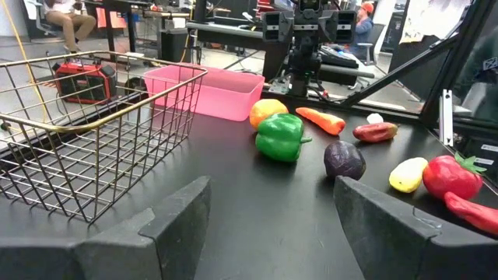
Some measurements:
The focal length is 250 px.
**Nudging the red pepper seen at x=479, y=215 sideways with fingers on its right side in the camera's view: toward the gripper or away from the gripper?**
toward the gripper

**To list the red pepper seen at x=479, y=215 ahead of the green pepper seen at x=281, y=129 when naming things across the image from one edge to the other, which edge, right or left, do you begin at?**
right

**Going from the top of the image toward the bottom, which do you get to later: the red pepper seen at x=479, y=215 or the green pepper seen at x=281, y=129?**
the red pepper

